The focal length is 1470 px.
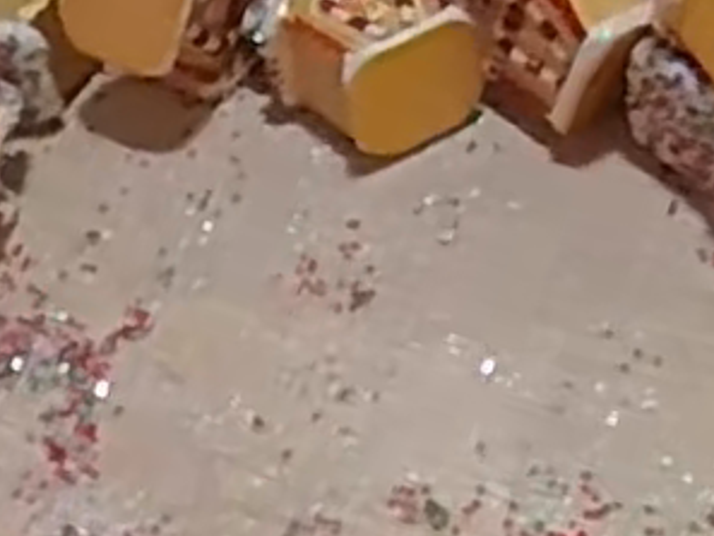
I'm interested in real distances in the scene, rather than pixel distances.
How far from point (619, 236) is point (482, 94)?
0.077m

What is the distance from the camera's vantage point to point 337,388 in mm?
443

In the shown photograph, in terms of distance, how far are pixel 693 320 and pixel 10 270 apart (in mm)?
219

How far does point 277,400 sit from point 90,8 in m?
0.149

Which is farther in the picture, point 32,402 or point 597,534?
point 32,402

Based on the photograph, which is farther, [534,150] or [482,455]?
[534,150]

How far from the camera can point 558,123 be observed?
47.6 cm

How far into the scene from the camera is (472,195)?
0.484 meters

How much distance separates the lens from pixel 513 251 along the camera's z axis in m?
0.467

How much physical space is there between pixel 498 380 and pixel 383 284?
0.054 metres

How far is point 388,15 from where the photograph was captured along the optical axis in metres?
0.480

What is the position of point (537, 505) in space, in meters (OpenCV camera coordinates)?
(0.050, 0.066, 0.409)

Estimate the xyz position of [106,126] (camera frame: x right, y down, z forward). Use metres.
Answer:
(-0.087, -0.050, 0.529)

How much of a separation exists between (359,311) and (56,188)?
122 millimetres

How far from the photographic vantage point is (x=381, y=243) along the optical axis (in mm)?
478

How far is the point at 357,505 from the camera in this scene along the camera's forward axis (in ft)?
1.371

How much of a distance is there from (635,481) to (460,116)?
152 millimetres

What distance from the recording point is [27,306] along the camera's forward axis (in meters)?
0.480

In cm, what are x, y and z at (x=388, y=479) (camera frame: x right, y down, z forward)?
(0.9, 6.0, 42.1)

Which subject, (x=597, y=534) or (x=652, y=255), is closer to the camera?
(x=597, y=534)

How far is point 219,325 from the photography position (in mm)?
464
